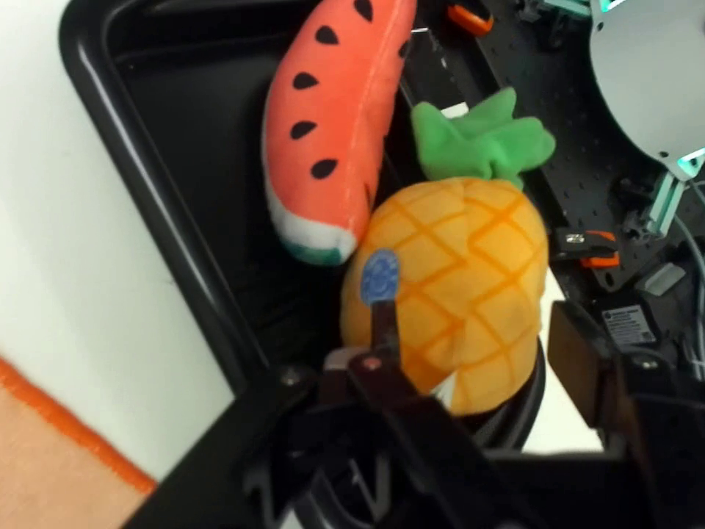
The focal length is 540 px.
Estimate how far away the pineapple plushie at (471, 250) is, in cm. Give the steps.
Real size ≈ 6.9 cm
Opposite edges: (364, 237), (547, 260)
Size in pixels = √((547 - 364)² + (260 - 237)²) = 184 px
Depth = focal length · real size / size in pixels = 540 · 6.9 / 184 = 20.2 cm
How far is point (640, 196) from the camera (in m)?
0.454
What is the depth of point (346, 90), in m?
0.217
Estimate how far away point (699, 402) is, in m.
0.114
